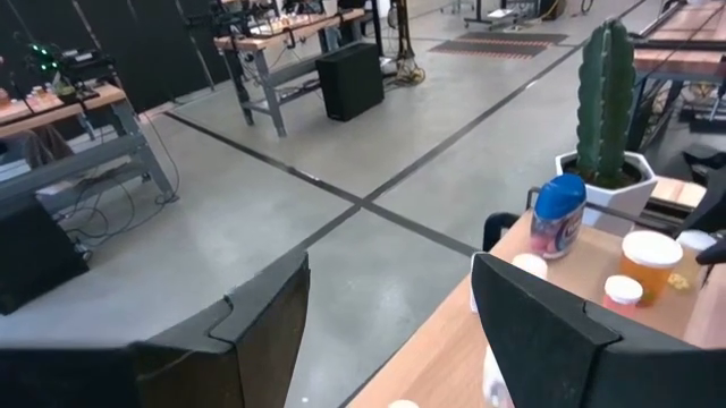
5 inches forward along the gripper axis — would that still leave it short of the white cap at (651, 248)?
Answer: Yes.
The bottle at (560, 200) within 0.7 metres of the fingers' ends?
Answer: Yes.
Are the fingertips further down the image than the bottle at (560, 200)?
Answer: Yes.
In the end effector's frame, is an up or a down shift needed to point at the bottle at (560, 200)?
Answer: down
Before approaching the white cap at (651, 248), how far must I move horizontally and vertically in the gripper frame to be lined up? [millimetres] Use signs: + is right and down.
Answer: (258, 98)
